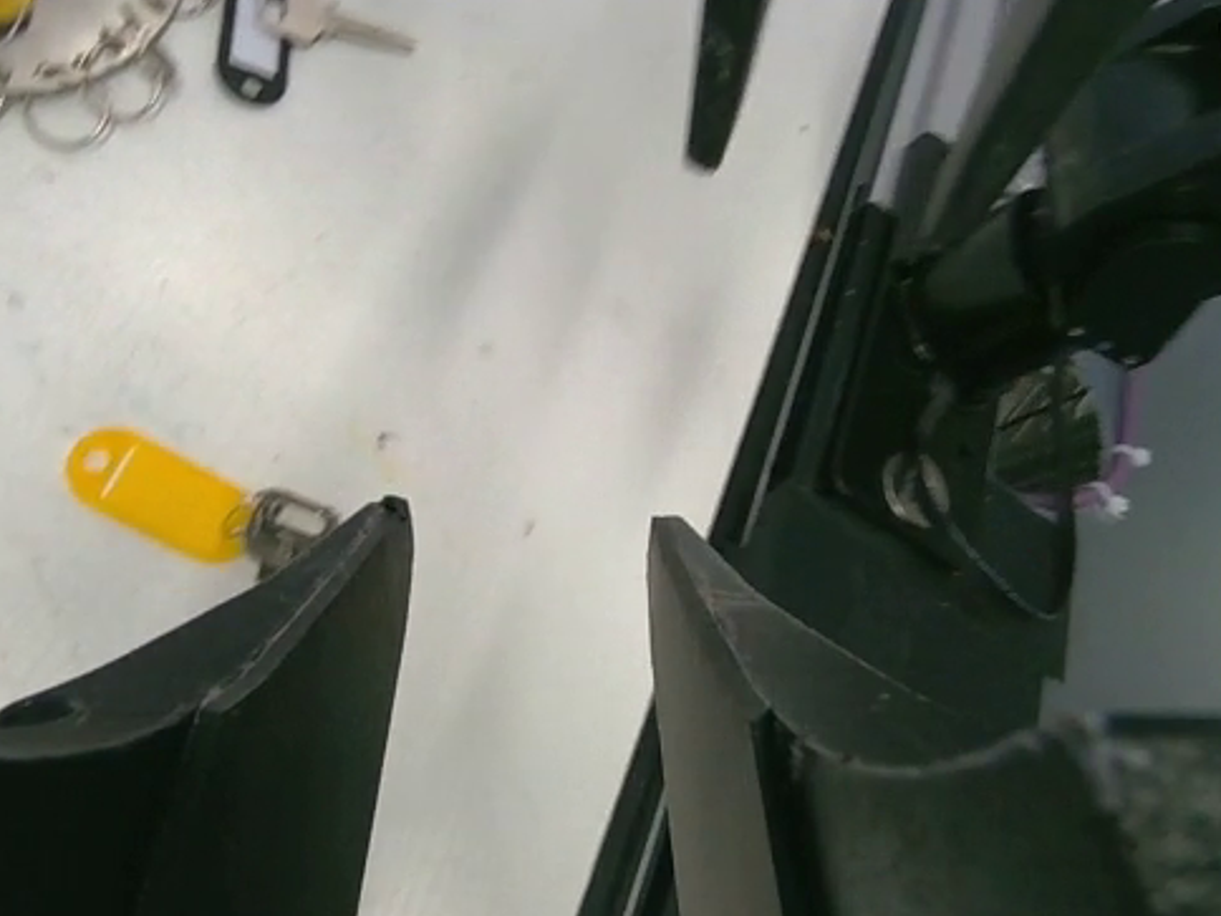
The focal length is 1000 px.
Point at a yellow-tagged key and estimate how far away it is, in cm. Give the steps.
Pixel: (127, 475)
Edge pixels: (73, 450), (240, 533)
Size in pixels = sqrt((240 - 73)^2 + (533 - 450)^2) = 186 px
True size ≈ 4.6 cm
Distance from the camera = focal length * true size / size in pixels = 1000 * 4.6 / 186 = 24.7 cm
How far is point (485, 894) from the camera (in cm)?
25.6
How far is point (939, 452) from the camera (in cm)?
37.5
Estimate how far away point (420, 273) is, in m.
0.309
